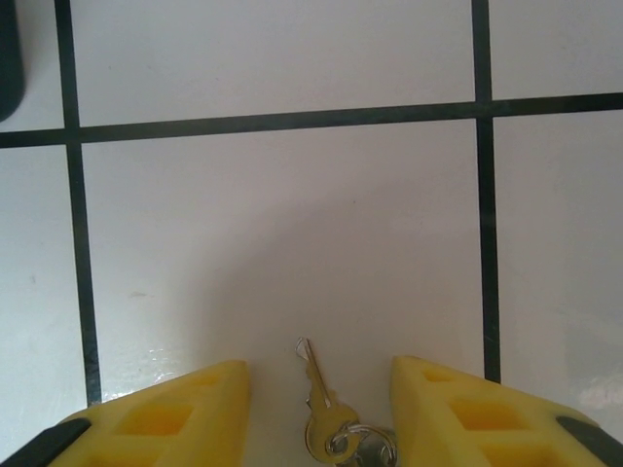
What's the camera depth reading for the small silvery key seen at (318, 402), in centimeters? Tell me briefly.

The camera is 9.5cm from the small silvery key seen at (318, 402).

Estimate the camera's range to pixel (386, 355). Answer in centimeters. Tell me briefly.

Close to 9.3cm.

What distance separates pixel (339, 143) from the small silvery key seen at (318, 402), in centimeters? Tell me briefly.

Straight line: 6.3cm.

How far from the camera would you say pixel (86, 161) is, in centimeters? Tell me briefly.

Approximately 9.4cm.

